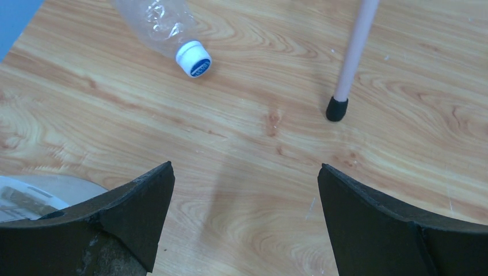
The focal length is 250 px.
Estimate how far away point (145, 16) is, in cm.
24.2
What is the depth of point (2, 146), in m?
0.26
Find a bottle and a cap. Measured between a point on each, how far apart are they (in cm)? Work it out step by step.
Bottle: pixel (160, 20), depth ≈ 24.0 cm
Cap: pixel (194, 60), depth ≈ 24.0 cm
Offset across the image ≈ 5.1 cm
Depth offset = 24.0 - 24.0 = 0.0 cm
Straight-line distance = √(offset across the image² + depth offset²) = √(5.1² + 0.0²) = 5.1 cm
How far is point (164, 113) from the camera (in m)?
0.27
